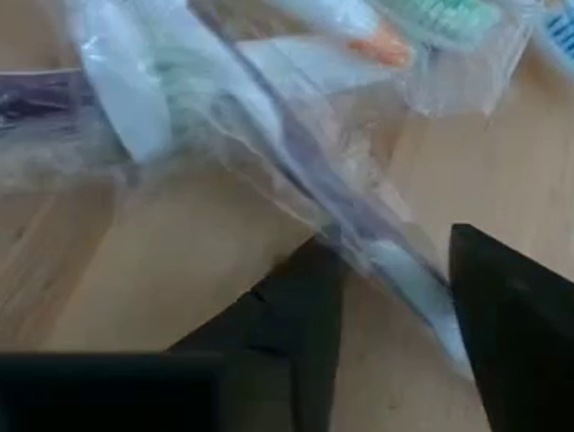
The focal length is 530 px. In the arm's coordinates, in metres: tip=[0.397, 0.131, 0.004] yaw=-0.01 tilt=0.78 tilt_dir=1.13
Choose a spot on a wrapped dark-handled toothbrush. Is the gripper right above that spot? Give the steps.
Wrapped dark-handled toothbrush: at (393, 278)
Spot straight below the gripper: (393, 243)
Offset right in the image ~ 0.001 m
Offset up in the image ~ -0.007 m
Image right, in the arm's axes = (cos(yaw), sin(yaw)) = (cos(-0.01), sin(-0.01)) = (1.000, -0.010)
Image up, in the arm's axes = (-sin(yaw), cos(yaw)) = (0.010, 1.000)
Move = offset right * image right + offset up * image up = 0.001 * (1.000, -0.010) + (-0.007) * (0.010, 1.000) = (0.001, -0.007) m
Target = tip + move = (0.397, 0.131) + (0.001, -0.007) = (0.398, 0.124) m
Distance to move = sqrt(0.001**2 + (-0.007)**2) = 0.007 m
Lined up (within 0.02 m)? 0.007 < 0.02, so yes
